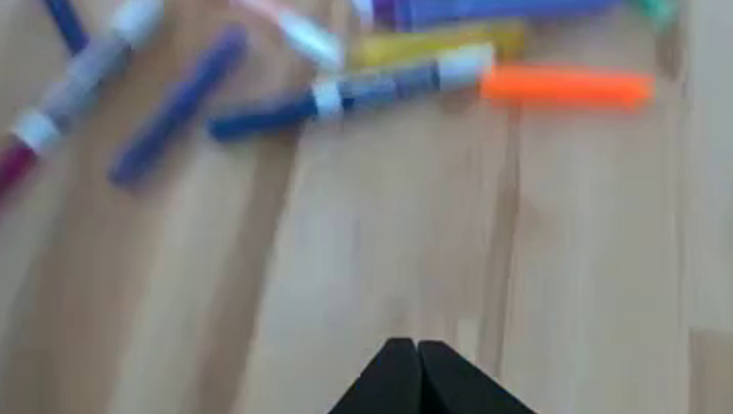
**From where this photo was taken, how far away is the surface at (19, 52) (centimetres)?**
28.0 centimetres

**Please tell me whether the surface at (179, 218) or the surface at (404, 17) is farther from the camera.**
the surface at (404, 17)

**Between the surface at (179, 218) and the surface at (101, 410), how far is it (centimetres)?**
7.8 centimetres

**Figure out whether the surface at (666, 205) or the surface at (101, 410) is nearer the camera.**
the surface at (101, 410)

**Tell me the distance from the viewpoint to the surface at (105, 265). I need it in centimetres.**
25.1 centimetres

